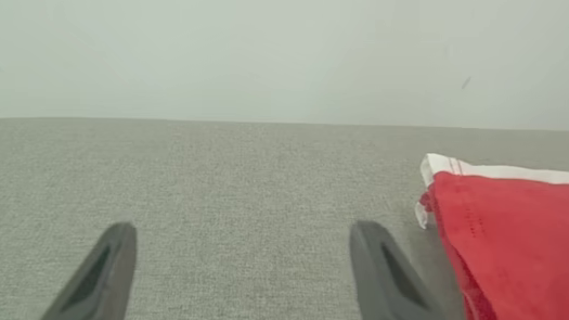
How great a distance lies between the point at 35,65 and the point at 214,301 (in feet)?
1.61

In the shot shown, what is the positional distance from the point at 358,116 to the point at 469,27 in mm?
163

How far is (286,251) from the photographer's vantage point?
0.980 feet

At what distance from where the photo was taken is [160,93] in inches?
25.72

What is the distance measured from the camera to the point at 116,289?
0.09 meters

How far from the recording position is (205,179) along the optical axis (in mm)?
371

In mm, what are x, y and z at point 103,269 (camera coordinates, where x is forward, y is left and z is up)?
(88, 32, -19)

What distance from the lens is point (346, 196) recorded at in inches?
14.05

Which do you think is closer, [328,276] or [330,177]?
[328,276]

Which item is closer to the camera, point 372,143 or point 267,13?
point 372,143

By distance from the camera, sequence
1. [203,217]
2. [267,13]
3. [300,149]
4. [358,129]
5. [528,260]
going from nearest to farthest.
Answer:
[528,260] < [203,217] < [300,149] < [358,129] < [267,13]

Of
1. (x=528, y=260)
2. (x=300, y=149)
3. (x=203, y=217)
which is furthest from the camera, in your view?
(x=300, y=149)

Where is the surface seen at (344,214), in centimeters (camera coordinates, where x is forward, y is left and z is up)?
(33.8, -3.8, -3.5)

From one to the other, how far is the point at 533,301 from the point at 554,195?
0.285ft

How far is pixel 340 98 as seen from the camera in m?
0.68

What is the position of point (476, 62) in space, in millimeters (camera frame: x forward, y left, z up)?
(671, -231, 117)

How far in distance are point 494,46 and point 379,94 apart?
0.473ft

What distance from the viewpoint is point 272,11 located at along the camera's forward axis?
0.63 metres

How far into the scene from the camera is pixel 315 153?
42.7 cm

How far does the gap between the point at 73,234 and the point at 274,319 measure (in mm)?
137

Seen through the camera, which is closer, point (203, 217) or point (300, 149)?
point (203, 217)

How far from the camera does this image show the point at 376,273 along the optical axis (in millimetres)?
94

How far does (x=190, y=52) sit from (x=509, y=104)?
406mm
